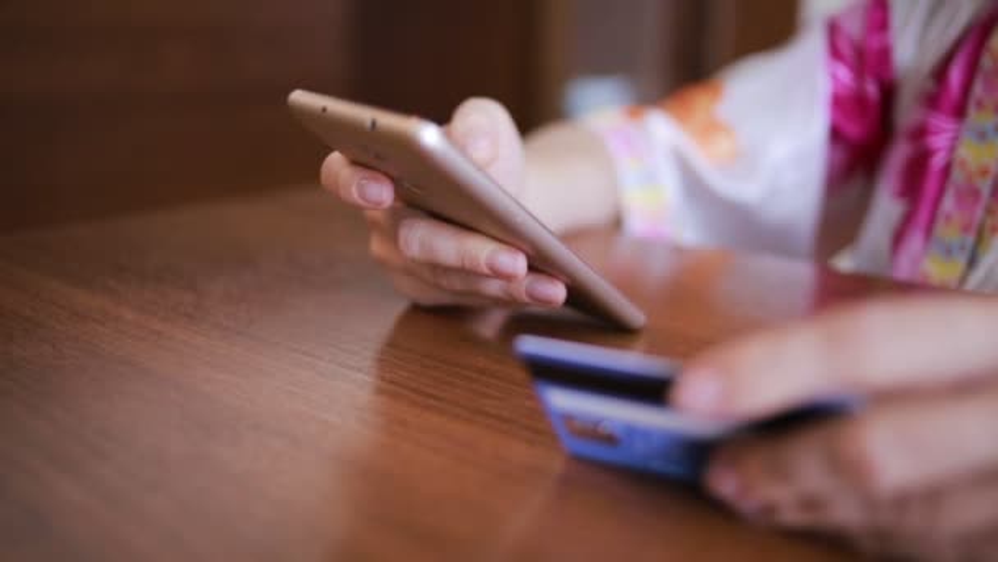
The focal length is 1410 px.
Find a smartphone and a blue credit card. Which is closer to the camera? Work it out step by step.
Smartphone: pixel (455, 193), depth ≈ 42.9 cm
Blue credit card: pixel (632, 408), depth ≈ 35.6 cm
Compare the depths: 35.6 < 42.9
Closer to the camera: blue credit card
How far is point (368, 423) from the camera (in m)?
0.408
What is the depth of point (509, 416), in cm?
41.5
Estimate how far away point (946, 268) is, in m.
0.632
